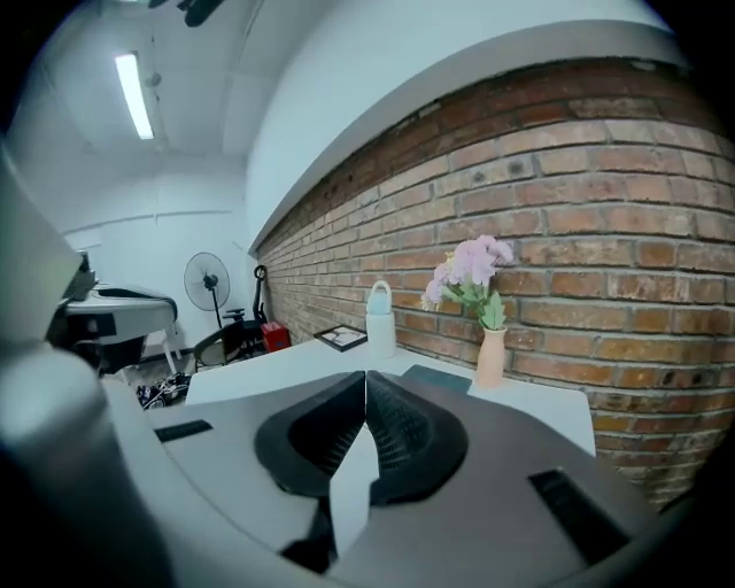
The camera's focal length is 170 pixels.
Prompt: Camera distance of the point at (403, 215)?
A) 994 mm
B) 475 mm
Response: B

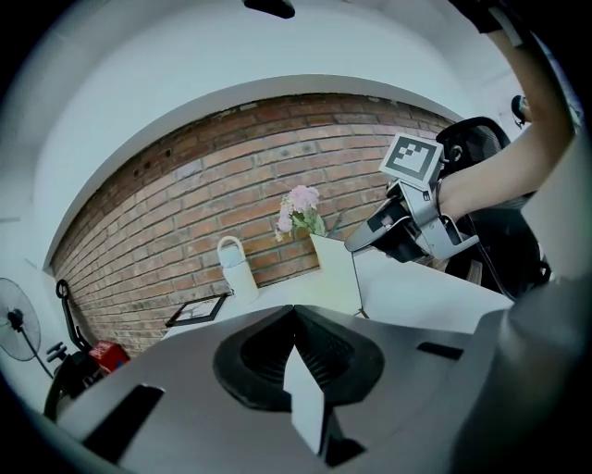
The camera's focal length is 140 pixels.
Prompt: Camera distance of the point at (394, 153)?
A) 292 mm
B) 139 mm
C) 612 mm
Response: B

